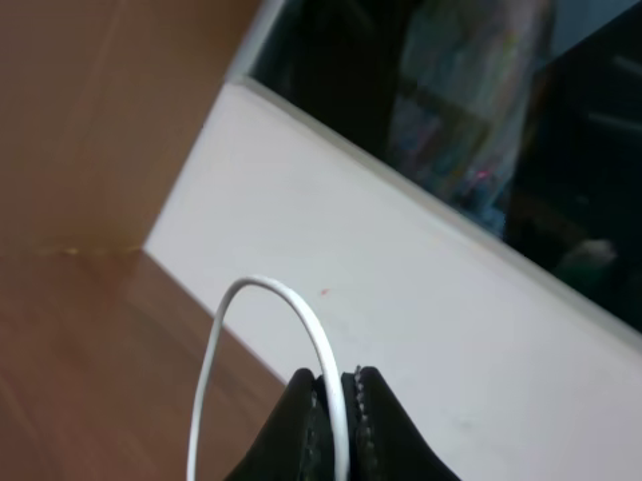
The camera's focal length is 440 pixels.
How much distance separates the camera from the spot at (x=197, y=34)?
A: 640 millimetres B: 291 millimetres C: 60 millimetres D: 133 millimetres

A

How long would a straight line from the spot at (x=595, y=42) to the spot at (x=22, y=303) be?
A: 813 millimetres B: 1245 millimetres

A

Report the depth value at the spot at (x=72, y=177).
A: 141 millimetres B: 297 millimetres C: 67 millimetres D: 622 millimetres

D

Tell me the distance from the viewpoint to the spot at (x=22, y=303).
A: 1171 millimetres B: 264 millimetres C: 556 millimetres

C

distance from camera to the spot at (x=595, y=42)?
A: 1851 millimetres B: 1011 millimetres C: 302 millimetres D: 553 millimetres

D

